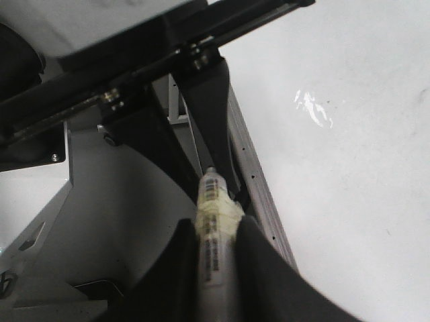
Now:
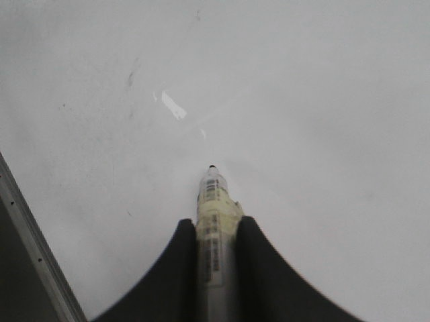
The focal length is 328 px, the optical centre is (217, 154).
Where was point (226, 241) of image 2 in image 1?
moved
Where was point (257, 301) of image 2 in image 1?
on the gripper
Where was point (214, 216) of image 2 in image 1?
moved
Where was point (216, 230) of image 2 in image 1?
moved
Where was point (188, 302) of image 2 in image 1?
on the gripper
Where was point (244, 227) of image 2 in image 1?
on the gripper
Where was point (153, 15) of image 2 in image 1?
out of view
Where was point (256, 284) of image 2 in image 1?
on the gripper
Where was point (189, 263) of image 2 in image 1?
on the gripper
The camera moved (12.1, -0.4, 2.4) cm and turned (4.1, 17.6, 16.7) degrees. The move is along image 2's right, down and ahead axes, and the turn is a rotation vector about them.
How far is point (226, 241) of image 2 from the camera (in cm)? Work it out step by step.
Same point in image 1: it moved, so can't triangulate
Depth ~ 10.8 cm
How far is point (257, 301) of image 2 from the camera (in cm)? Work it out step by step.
Same point in image 1: it moves with the camera, so can't triangulate
Depth ~ 7.3 cm
